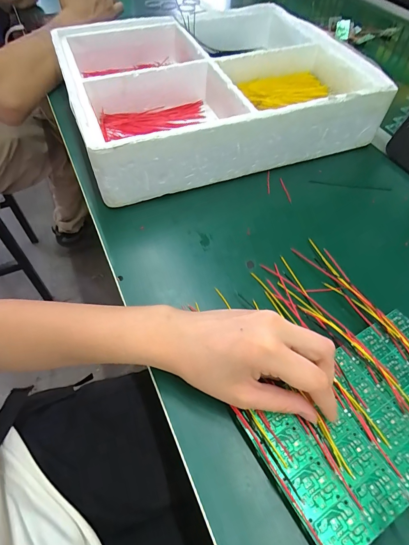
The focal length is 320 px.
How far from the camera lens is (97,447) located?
32.0cm

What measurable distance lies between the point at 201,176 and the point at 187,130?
0.062 metres

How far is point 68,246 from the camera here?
1375 mm

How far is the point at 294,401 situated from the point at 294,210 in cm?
22.5

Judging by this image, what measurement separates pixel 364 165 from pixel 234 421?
376 millimetres

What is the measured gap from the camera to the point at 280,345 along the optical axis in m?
0.198

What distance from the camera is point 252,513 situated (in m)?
0.208

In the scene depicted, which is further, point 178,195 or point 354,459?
point 178,195

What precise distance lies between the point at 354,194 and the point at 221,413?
305mm

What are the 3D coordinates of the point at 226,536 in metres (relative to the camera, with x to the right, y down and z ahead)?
(0.014, 0.170, 0.202)

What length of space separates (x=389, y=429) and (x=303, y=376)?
0.298ft

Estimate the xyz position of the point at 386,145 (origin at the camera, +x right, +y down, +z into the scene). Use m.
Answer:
(0.250, -0.175, 0.445)

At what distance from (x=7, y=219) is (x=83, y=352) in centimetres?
123.4

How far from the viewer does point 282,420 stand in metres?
0.232

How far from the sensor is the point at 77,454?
31.3 cm

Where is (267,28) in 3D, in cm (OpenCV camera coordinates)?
(10.9, -41.7, 56.0)

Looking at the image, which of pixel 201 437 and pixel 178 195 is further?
pixel 178 195

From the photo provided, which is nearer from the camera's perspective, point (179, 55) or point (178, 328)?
point (178, 328)

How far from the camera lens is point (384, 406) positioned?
0.237m

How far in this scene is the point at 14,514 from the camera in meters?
0.269

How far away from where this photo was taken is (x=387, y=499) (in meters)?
0.203

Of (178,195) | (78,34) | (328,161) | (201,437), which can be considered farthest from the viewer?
(78,34)

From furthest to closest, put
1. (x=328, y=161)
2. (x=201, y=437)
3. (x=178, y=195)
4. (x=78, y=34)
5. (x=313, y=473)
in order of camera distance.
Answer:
(x=78, y=34) → (x=328, y=161) → (x=178, y=195) → (x=201, y=437) → (x=313, y=473)
